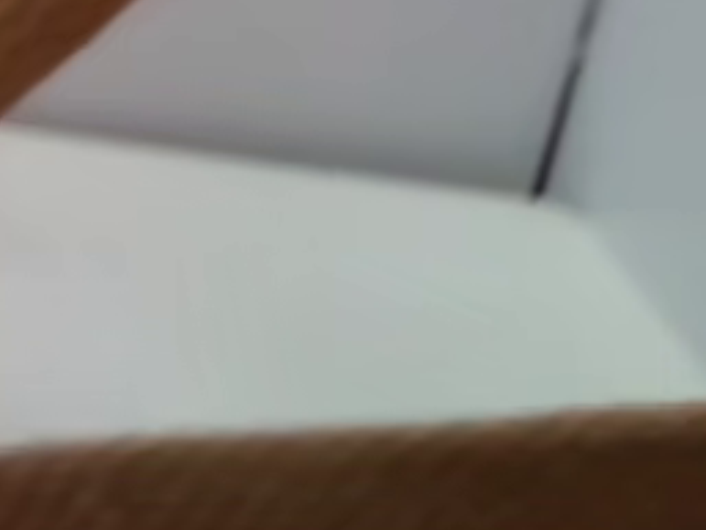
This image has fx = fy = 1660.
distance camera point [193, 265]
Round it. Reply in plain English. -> Point [193, 265] sits about 67cm away.
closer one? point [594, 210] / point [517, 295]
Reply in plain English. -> Closer: point [517, 295]
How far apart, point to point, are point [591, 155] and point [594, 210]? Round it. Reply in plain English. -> Somewhere around 3cm.
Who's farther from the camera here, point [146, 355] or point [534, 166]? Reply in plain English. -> My answer is point [534, 166].
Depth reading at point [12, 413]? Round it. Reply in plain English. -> Point [12, 413] sits about 53cm away.
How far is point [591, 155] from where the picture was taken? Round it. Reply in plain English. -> 84cm or so.
